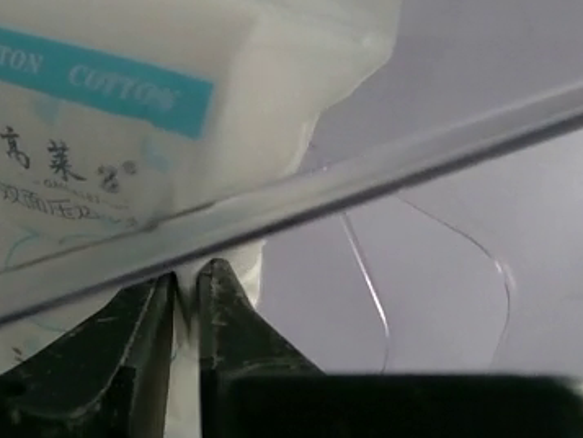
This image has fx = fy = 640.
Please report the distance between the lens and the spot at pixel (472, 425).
1.3 in, roughly.

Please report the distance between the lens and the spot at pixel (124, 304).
4.2 in, roughly.

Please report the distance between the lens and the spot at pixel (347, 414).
1.3 in, roughly.

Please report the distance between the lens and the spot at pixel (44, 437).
1.9 in, roughly.

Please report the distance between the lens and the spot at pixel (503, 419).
1.3 in, roughly.

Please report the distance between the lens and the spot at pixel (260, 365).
3.3 in, roughly.

